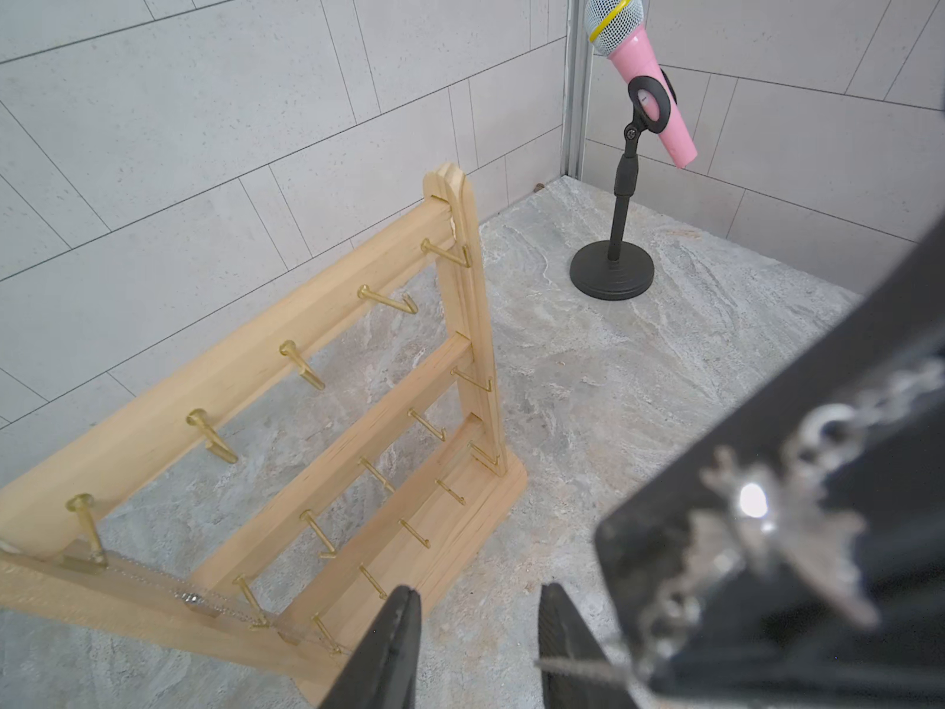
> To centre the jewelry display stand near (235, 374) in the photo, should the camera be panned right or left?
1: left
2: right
1
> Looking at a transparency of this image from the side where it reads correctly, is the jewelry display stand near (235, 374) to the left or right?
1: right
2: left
2
